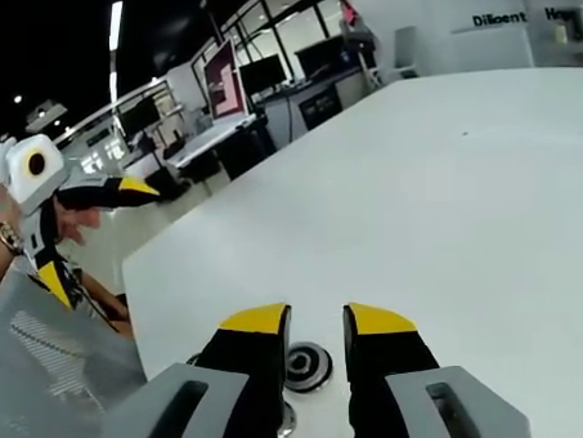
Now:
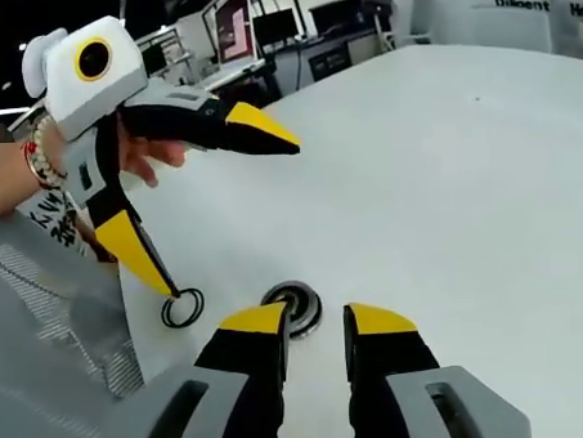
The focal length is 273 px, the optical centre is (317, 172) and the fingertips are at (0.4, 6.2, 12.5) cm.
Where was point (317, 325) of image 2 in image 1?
[328, 379]
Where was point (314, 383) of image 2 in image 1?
[326, 426]
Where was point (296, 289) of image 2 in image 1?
[308, 349]
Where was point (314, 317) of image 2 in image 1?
[326, 373]
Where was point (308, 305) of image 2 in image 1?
[319, 362]
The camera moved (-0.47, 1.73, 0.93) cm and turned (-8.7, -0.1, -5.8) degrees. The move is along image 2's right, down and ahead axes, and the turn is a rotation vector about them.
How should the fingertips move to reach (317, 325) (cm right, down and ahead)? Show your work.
Match in image 1: (328, 379)
Lens distortion: too large to triangulate
Depth ≈ 16.8 cm
Right of the camera ≈ -0.1 cm
Down from the camera ≈ 10.6 cm
From the fingertips = (right, down, depth) - fingertips = (-0.1, 10.6, 16.8) - (0.4, 6.2, 12.5) = (-0.5, 4.4, 4.3) cm
Between the fingers? no
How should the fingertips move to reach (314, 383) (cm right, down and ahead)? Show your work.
Match in image 1: (326, 426)
Lens distortion: too large to triangulate
Depth ≈ 13.2 cm
Right of the camera ≈ -0.2 cm
Down from the camera ≈ 13.0 cm
From the fingertips = (right, down, depth) - fingertips = (-0.2, 13.0, 13.2) - (0.4, 6.2, 12.5) = (-0.6, 6.8, 0.7) cm
Between the fingers? no
